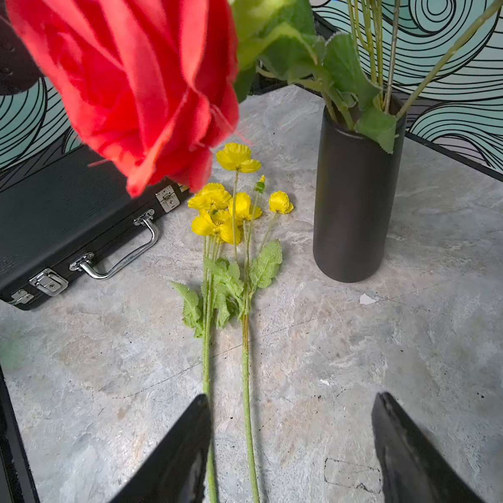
In a mirror-image copy of this photo, is the shiny metal handle to the left or right of the black vase?
[a] right [b] left
Answer: a
If the photo were rotated 180 degrees, would the shiny metal handle be to the left or right of the black vase?
[a] left [b] right
Answer: b
Would a depth camera at this viewpoint give the black vase a lesser depth reading than the shiny metal handle?
[a] yes [b] no
Answer: a
Working up from the photo's lower edge, would the shiny metal handle be met later than the black vase?
[a] no [b] yes
Answer: a
Sorting objects by depth in ascending order, with depth measured from the camera, which comes first, the shiny metal handle or the black vase?
[a] the black vase [b] the shiny metal handle
Answer: a
